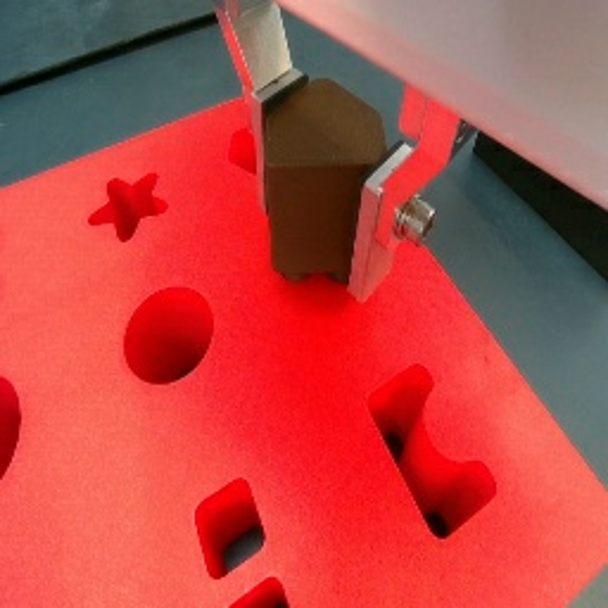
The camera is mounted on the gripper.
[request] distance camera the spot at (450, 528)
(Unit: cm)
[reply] roughly 15.2 cm
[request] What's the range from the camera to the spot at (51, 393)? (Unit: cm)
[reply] roughly 13.6 cm
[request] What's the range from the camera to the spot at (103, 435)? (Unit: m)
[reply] roughly 0.129 m
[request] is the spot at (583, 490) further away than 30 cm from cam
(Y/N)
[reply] N
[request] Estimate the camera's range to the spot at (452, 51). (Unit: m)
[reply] roughly 0.067 m
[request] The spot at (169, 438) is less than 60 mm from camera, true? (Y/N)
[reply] N
